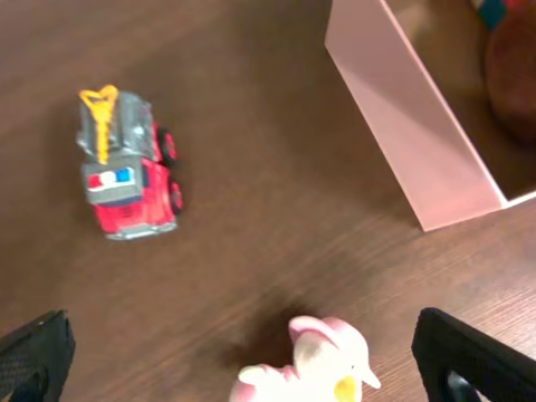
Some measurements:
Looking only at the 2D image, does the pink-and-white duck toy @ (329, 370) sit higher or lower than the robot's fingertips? lower
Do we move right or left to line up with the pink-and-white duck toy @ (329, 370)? right
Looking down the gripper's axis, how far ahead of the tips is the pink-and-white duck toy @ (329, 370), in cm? 8.7
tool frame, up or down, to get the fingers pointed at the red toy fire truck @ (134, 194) down
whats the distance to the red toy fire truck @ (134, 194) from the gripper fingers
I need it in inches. 6.8
